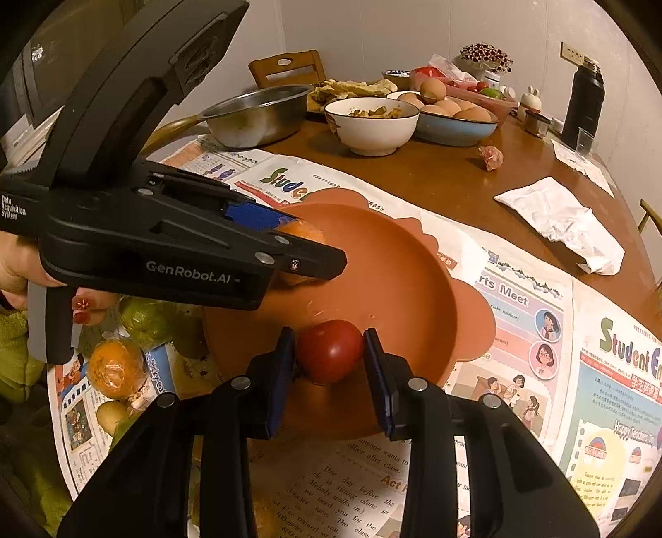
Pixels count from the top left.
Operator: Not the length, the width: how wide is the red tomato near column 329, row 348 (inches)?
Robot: approx. 1.2 in
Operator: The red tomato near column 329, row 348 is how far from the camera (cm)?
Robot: approx. 10.4 cm
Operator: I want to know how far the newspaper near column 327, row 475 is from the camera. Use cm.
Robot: approx. 9.4 cm
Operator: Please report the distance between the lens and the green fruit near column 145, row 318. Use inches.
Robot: approx. 4.8 in
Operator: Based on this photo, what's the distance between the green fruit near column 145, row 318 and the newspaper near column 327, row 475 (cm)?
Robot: approx. 13.3 cm
